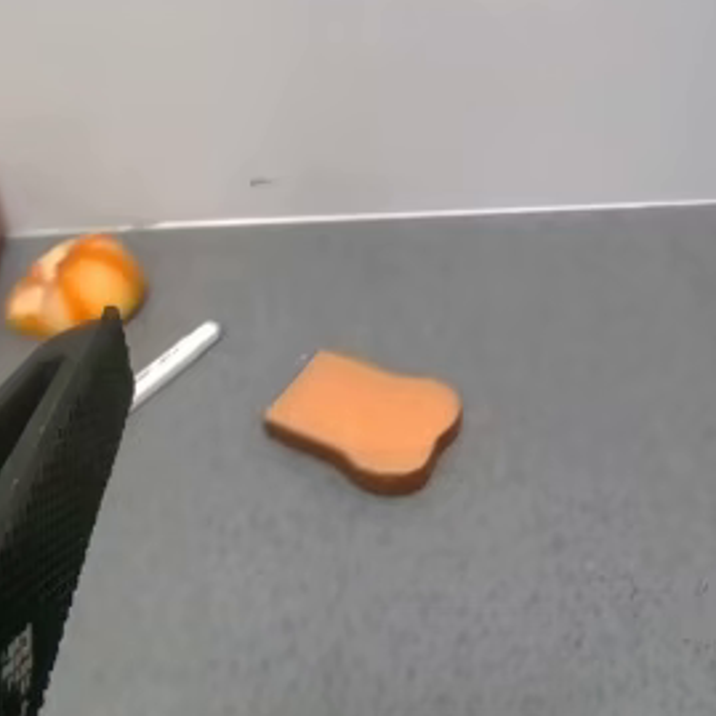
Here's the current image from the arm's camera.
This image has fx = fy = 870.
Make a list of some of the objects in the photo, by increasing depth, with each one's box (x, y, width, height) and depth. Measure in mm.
toy bread slice: [264, 351, 196, 144]; 558 mm
white marker: [130, 322, 91, 88]; 636 mm
orange toy: [5, 234, 141, 104]; 641 mm

